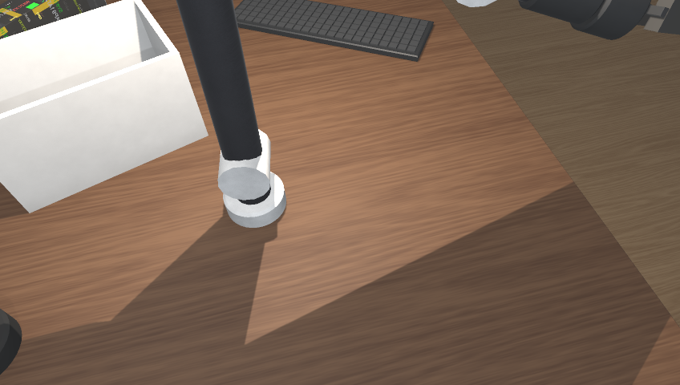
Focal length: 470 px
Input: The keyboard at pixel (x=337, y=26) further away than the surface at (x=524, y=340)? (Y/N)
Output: Y
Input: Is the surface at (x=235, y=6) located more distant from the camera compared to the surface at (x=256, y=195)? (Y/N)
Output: Y
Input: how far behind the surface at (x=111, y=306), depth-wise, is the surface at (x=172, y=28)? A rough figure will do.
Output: About 411 millimetres
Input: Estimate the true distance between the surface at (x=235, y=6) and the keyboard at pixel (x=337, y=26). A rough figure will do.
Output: About 264 millimetres
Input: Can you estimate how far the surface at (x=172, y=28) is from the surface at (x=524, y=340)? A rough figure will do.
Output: About 931 millimetres
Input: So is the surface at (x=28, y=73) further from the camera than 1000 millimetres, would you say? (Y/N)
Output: N
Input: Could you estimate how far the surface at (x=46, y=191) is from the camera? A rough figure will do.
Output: About 728 millimetres
